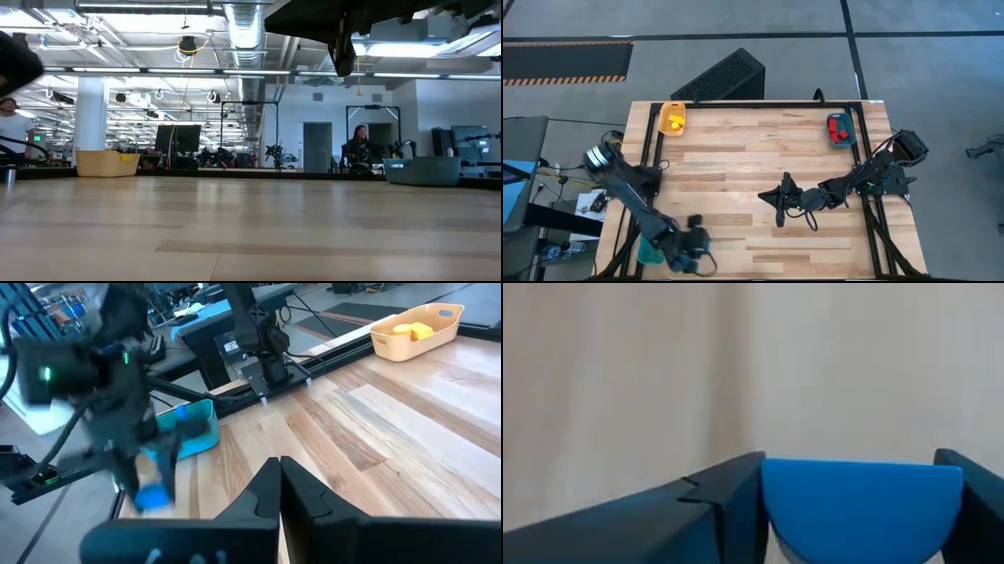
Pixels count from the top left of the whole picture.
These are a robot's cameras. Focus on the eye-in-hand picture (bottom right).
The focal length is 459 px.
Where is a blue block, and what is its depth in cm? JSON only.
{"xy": [860, 517], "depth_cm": 9.1}
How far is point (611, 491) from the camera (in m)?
0.141
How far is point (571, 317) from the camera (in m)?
0.158
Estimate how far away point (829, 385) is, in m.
0.162
